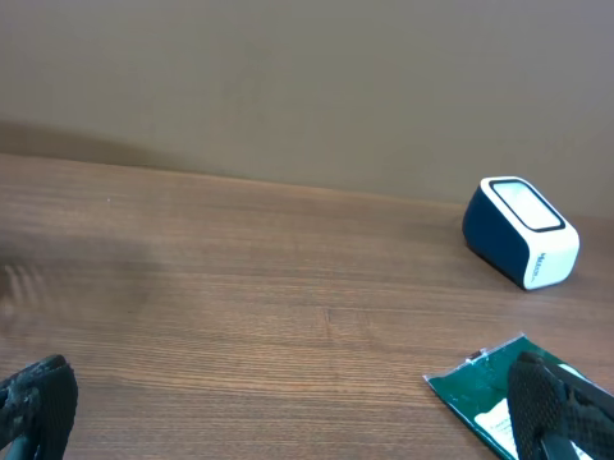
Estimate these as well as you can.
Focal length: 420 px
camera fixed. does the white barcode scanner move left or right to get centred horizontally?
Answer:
Left
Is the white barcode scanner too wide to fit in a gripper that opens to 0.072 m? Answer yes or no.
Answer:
Yes
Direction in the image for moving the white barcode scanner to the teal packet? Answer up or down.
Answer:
Down
